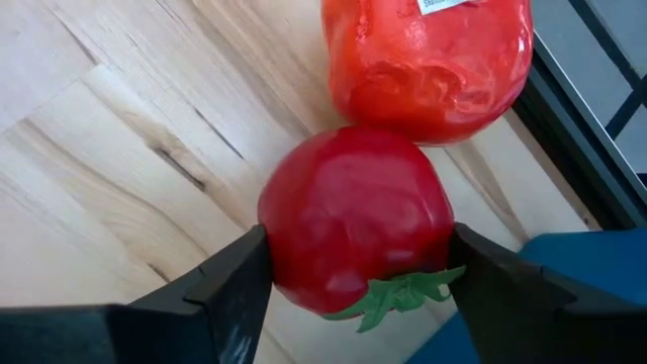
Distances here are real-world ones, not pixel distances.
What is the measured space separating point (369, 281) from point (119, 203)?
103 millimetres

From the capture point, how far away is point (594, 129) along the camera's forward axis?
173 millimetres

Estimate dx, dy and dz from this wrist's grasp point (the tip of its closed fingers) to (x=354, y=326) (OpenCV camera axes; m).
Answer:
(0.002, 0.047, 0.043)

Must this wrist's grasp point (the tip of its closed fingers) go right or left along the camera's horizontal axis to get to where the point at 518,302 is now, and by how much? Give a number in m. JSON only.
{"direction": "right", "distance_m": 0.029}

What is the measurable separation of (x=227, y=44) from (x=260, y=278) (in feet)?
0.34

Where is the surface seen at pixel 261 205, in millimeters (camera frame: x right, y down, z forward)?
(-22, 7, 110)

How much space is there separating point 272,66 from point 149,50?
50mm

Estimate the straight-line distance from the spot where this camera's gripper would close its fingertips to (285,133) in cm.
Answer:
6.3

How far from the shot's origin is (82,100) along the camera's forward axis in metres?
0.13

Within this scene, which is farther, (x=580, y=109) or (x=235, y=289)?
(x=580, y=109)

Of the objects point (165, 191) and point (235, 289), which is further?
point (165, 191)

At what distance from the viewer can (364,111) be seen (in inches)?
4.58

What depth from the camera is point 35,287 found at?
0.394ft

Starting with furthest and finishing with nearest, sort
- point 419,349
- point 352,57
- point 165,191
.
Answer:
point 419,349
point 165,191
point 352,57

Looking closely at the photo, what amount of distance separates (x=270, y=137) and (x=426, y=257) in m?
0.08

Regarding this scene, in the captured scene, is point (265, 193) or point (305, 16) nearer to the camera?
point (265, 193)

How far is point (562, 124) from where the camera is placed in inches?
6.64

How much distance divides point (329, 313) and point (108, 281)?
0.09 metres

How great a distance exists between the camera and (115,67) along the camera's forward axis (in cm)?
13.0

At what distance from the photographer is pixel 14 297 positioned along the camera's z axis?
118 millimetres

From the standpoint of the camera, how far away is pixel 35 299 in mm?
120

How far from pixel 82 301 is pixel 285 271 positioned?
8.7 centimetres

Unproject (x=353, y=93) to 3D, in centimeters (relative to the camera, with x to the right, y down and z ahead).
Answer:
(0.9, -3.2, 11.4)

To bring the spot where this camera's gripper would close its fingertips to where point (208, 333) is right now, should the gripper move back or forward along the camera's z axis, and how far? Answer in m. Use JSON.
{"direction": "back", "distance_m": 0.049}

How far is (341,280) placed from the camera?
0.09m

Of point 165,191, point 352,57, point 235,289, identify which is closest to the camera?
point 235,289

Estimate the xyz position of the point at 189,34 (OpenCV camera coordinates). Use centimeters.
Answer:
(-5.8, -6.3, 13.7)
